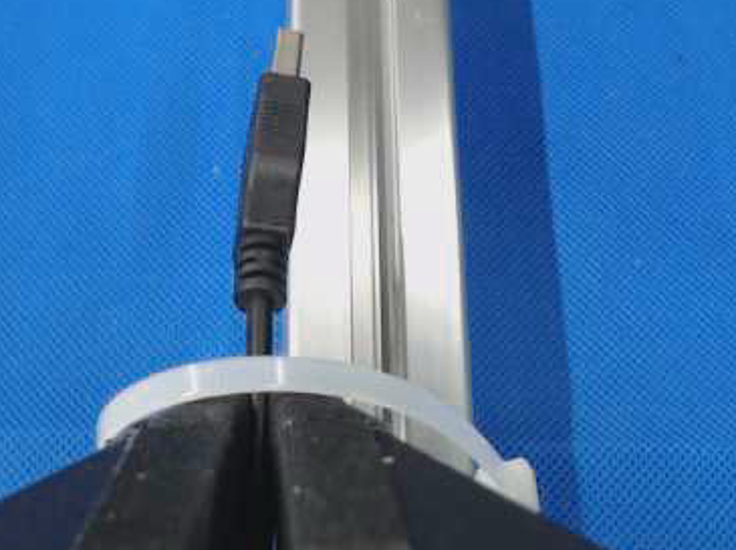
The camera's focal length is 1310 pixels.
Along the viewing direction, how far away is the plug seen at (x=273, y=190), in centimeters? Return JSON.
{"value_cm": 16}
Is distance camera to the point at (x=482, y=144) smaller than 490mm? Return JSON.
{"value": true}
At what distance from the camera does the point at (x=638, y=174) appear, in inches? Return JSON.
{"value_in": 10}
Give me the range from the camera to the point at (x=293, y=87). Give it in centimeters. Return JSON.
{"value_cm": 17}
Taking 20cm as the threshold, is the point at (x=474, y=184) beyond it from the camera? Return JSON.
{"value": true}
